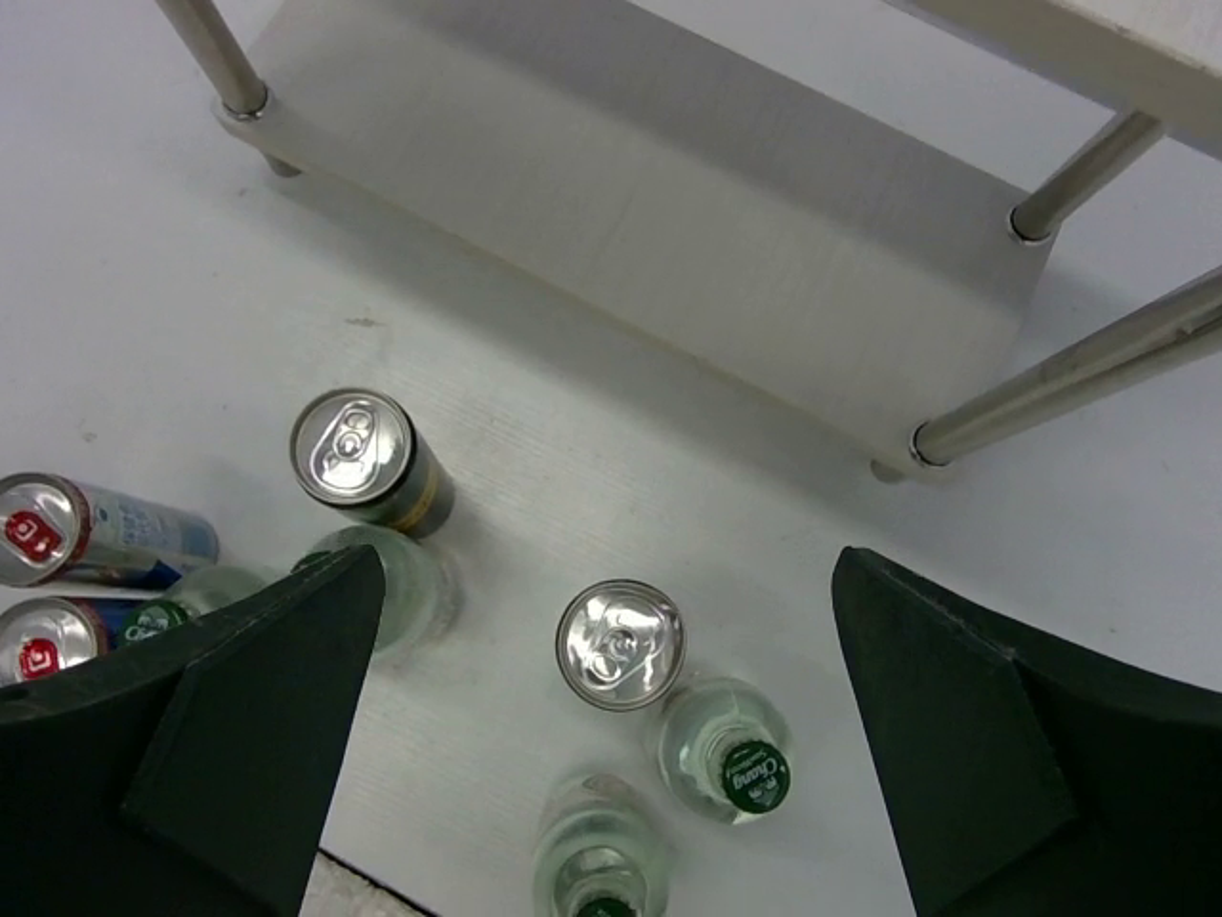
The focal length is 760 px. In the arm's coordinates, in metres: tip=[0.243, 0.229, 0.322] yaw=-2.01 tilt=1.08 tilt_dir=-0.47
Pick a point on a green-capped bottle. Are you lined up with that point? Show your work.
Green-capped bottle: at (600, 854)
Where the gripper would land if it went straight down: (593, 596)
Gap right in the picture ~ 0.003 m
Gap up in the picture ~ -0.107 m
Picture right, in the arm's axes = (cos(yaw), sin(yaw)) = (cos(-2.01), sin(-2.01)) = (-0.425, -0.905)
Picture up, in the arm's axes = (-sin(yaw), cos(yaw)) = (0.905, -0.425)
Move = gap right * picture right + gap up * picture up = 0.003 * (-0.425, -0.905) + (-0.107) * (0.905, -0.425) = (-0.098, 0.043) m
Goal = tip + move = (0.243, 0.229) + (-0.098, 0.043) = (0.145, 0.272) m
Distance to move = sqrt((-0.098)**2 + 0.043**2) = 0.107 m
Lined up (within 0.02 m)? 0.107 >= 0.02, so no
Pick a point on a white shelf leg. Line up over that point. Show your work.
White shelf leg: at (214, 48)
Where the gripper would land if it went straight down: (593, 596)
Gap right in the picture ~ -0.204 m
Gap up in the picture ~ 0.292 m
Picture right, in the arm's axes = (cos(yaw), sin(yaw)) = (cos(-2.01), sin(-2.01)) = (-0.425, -0.905)
Picture up, in the arm's axes = (-sin(yaw), cos(yaw)) = (0.905, -0.425)
Move = gap right * picture right + gap up * picture up = -0.204 * (-0.425, -0.905) + 0.292 * (0.905, -0.425) = (0.351, 0.061) m
Goal = tip + move = (0.243, 0.229) + (0.351, 0.061) = (0.594, 0.290) m
Distance to move = sqrt(0.351**2 + 0.061**2) = 0.356 m
Lined up before moving (within 0.02 m)? 0.356 >= 0.02, so no
